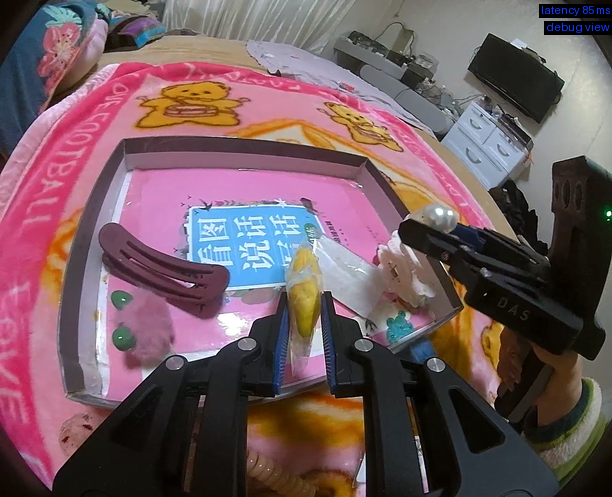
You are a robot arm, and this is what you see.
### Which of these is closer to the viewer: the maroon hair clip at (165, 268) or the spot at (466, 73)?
the maroon hair clip at (165, 268)

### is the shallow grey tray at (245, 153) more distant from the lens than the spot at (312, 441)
yes

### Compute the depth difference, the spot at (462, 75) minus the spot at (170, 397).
50.0 inches

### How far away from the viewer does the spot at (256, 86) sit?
17.3 inches

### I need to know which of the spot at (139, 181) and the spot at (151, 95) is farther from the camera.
the spot at (151, 95)

